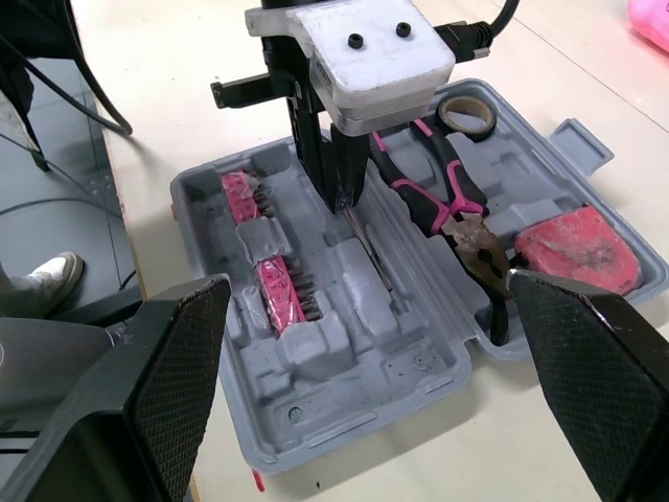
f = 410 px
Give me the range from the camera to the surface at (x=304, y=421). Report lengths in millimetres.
202
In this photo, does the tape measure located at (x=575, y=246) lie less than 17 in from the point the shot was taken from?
Yes.
